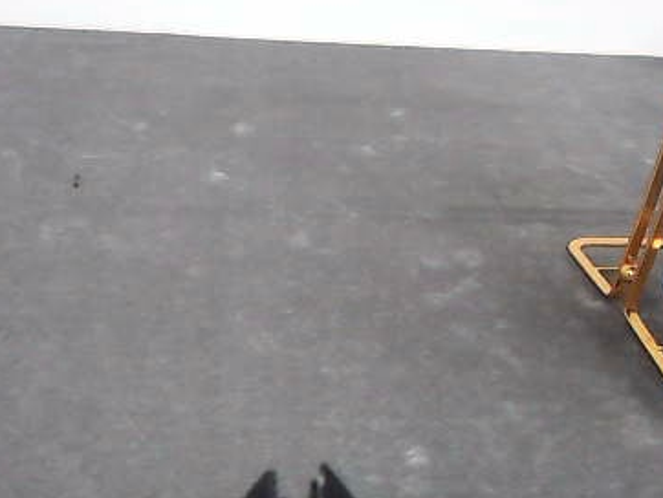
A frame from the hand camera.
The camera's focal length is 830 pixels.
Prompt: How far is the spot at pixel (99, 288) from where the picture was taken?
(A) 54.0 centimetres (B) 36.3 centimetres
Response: (B) 36.3 centimetres

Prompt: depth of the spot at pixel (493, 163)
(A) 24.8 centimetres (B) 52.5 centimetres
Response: (B) 52.5 centimetres

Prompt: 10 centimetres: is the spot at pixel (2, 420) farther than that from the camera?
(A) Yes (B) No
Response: (A) Yes

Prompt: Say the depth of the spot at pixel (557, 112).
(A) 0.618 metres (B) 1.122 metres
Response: (A) 0.618 metres

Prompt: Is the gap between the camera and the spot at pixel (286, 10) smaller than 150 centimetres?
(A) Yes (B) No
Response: (A) Yes

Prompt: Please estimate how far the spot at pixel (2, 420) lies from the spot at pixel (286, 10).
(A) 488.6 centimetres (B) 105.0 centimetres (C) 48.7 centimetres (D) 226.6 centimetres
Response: (C) 48.7 centimetres

